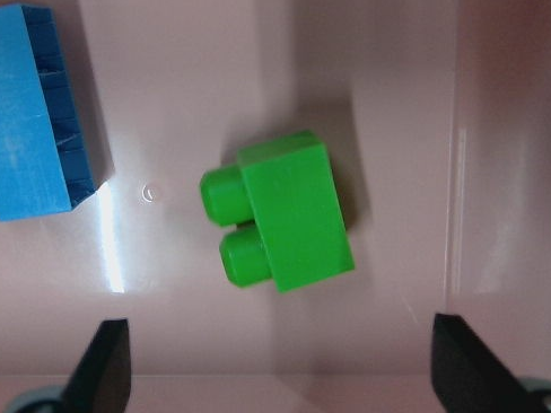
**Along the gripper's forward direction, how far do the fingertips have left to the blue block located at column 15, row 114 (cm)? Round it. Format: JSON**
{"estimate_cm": 8}

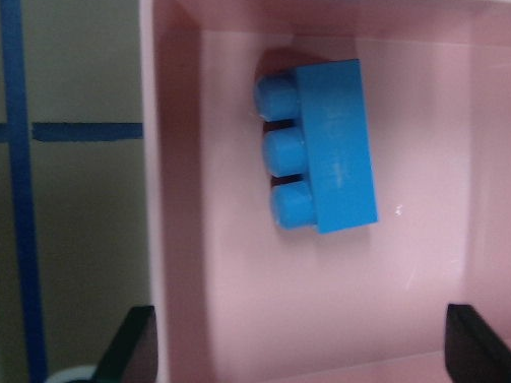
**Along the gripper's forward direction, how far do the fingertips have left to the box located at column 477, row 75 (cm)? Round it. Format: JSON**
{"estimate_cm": 17}

